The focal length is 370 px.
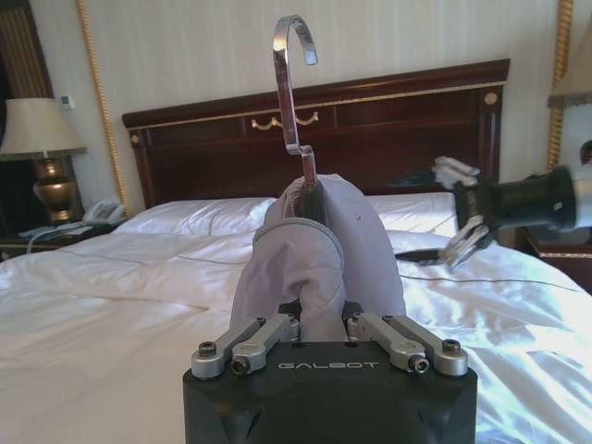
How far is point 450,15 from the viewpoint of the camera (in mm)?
1504

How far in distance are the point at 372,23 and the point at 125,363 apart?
5.314 feet

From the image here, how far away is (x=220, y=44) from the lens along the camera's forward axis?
6.091 feet

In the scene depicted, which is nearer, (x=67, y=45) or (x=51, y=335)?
(x=51, y=335)

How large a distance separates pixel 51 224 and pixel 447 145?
2282mm

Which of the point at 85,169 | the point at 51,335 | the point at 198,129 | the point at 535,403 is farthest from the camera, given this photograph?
the point at 85,169

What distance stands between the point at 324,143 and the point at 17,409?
4.874 feet

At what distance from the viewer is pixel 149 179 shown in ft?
7.076

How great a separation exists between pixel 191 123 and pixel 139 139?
36.1cm

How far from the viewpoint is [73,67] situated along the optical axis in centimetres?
218.9

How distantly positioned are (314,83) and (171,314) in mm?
1313

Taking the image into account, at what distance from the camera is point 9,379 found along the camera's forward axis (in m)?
0.715

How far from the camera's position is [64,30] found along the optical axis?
2.135 m

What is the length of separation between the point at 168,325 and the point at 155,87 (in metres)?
1.655

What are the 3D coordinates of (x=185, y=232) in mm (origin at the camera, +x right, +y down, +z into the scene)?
(-524, 29, 1700)

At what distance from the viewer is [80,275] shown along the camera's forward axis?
1150mm

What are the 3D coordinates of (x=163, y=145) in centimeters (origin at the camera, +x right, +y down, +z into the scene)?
(-76.9, -46.1, 207.5)

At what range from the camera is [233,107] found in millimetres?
1860

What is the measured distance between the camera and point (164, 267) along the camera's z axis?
106.4 cm

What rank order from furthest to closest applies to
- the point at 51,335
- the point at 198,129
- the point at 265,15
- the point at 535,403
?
the point at 198,129, the point at 265,15, the point at 51,335, the point at 535,403

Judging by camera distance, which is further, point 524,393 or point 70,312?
point 70,312

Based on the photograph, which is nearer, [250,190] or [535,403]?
[535,403]

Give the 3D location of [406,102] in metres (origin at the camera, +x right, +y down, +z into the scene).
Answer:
(0.477, -0.546, 1.597)
